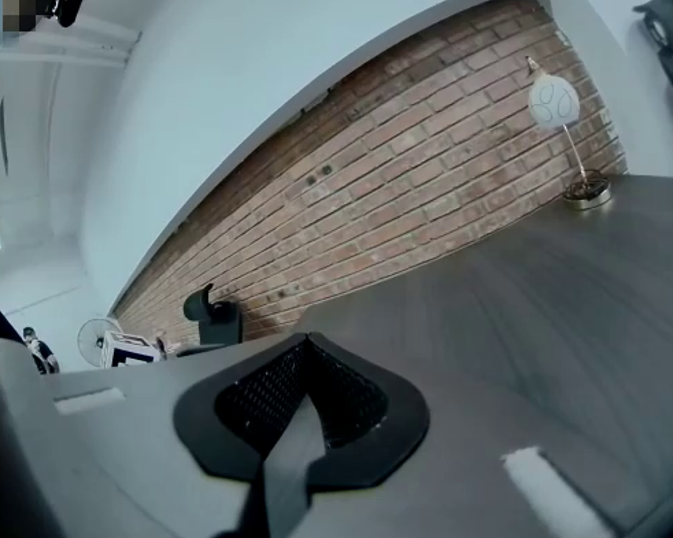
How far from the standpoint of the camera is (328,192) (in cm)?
69.1

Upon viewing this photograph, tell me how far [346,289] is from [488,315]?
53.0 cm

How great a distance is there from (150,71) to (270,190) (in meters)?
1.06

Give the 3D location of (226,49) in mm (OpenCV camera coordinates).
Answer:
(-390, -795, 431)

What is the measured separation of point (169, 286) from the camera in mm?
1264

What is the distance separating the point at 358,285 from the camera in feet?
2.60

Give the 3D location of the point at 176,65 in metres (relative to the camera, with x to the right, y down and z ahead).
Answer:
(-0.727, -0.915, 0.488)

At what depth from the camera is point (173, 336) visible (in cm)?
154.3

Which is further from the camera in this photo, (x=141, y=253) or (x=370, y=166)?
(x=141, y=253)

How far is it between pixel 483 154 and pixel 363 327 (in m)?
0.62

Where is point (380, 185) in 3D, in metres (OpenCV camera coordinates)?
(0.148, -0.268, 0.634)

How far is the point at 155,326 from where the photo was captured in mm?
1657

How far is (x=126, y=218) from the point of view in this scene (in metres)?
0.98

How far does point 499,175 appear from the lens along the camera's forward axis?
0.52 metres

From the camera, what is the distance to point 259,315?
40.25 inches

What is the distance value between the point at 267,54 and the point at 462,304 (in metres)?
0.89

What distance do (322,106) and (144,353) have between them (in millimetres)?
800

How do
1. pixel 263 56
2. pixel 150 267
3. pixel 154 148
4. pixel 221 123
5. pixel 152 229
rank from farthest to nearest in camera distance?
pixel 150 267, pixel 152 229, pixel 154 148, pixel 221 123, pixel 263 56

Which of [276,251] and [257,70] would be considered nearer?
[257,70]

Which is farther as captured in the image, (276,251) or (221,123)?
(276,251)

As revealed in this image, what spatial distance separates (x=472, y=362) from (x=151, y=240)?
1480mm

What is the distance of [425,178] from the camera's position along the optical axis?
58.7 centimetres

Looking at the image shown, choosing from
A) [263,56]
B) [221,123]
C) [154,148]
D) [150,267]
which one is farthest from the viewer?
[150,267]
